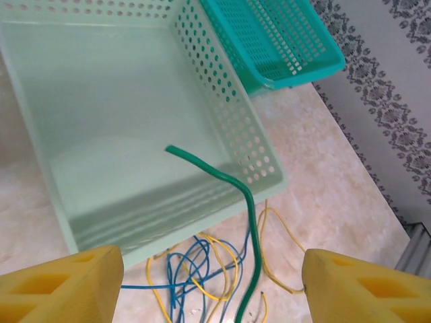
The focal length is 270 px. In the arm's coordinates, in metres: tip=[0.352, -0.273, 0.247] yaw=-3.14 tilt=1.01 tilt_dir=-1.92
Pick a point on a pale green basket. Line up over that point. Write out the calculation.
Pale green basket: pixel (101, 134)
Going straight down, the gripper lands at: (105, 282)
Error right in the picture ~ -0.036 m
Error up in the picture ~ 0.167 m
Picture right, in the arm's axes = (cos(yaw), sin(yaw)) = (cos(-3.14), sin(-3.14)) = (-1.000, -0.002)
Picture up, in the arm's axes = (-sin(yaw), cos(yaw)) = (0.002, -1.000)
Move = error right * picture right + error up * picture up = -0.036 * (-1.000, -0.002) + 0.167 * (0.002, -1.000) = (0.036, -0.167) m
New position = tip + move = (0.352, -0.273) + (0.036, -0.167) = (0.388, -0.440) m
Distance to move = sqrt(0.036**2 + (-0.167)**2) = 0.171 m
Lined up before moving (within 0.02 m)? 0.171 >= 0.02, so no
